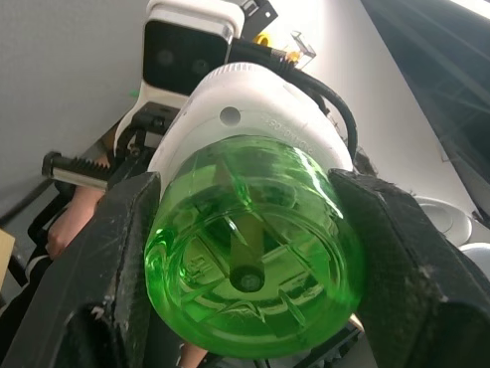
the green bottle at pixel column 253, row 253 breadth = 4.4 centimetres
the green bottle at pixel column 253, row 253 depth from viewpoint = 8.0 centimetres
